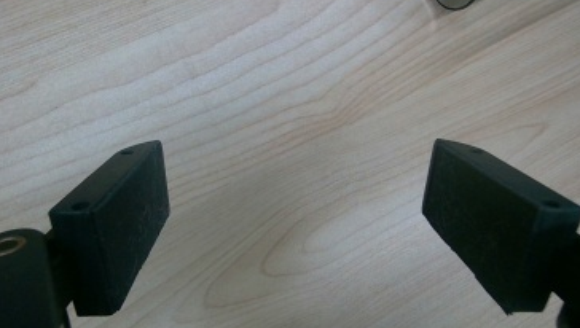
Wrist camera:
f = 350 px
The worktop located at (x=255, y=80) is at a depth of 17.3 cm.
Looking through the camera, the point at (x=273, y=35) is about 17.8 cm away.
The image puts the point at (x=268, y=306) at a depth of 15.8 cm.
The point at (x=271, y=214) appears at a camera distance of 16.4 cm.
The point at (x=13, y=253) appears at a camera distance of 6.2 cm.
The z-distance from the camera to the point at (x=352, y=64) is 18.3 cm.
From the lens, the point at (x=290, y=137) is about 17.2 cm away.
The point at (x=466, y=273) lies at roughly 17.6 cm from the camera.
